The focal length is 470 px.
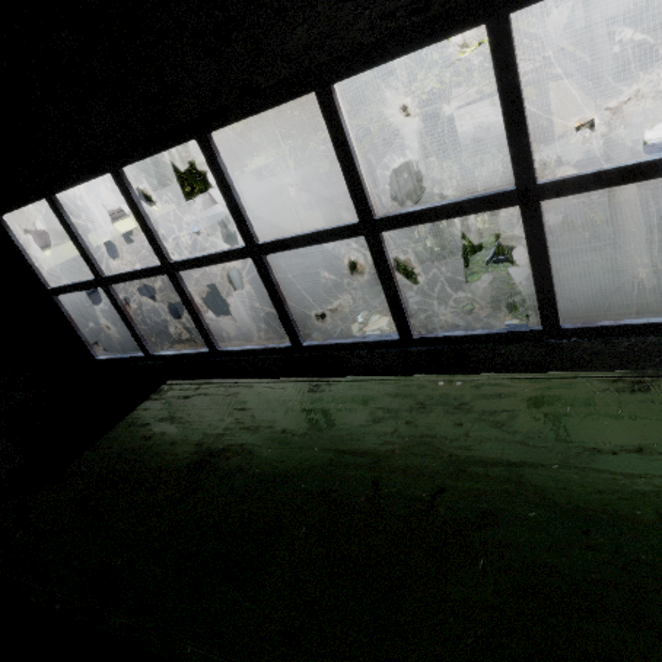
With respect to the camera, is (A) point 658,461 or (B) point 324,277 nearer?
(A) point 658,461

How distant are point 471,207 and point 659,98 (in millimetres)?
23613

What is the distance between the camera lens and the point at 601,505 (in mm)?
1929

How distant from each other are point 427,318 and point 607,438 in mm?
6958

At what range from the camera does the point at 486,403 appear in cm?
276

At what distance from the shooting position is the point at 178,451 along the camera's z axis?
360 centimetres

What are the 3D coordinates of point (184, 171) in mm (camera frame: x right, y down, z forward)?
(-5227, -5801, 17337)

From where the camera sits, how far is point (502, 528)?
2.02 metres

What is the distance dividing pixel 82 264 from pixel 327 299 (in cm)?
618

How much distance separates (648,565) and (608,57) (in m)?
8.14

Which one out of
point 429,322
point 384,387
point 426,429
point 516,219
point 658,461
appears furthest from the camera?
point 516,219

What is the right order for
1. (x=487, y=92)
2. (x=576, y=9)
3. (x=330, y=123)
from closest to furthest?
(x=330, y=123)
(x=487, y=92)
(x=576, y=9)

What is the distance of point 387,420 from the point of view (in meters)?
2.98

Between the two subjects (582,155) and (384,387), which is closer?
(384,387)

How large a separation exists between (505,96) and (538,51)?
5496 millimetres

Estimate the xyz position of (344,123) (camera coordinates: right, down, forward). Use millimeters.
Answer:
(120, -1610, 3591)

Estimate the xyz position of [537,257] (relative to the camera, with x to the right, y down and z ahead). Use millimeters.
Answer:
(1572, -560, 3409)

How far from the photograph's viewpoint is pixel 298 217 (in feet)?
44.3

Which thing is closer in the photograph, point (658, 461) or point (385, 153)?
point (658, 461)

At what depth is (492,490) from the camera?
7.26ft

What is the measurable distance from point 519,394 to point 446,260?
1051cm

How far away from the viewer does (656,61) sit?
27406 millimetres

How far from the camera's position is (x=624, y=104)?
21.3 m
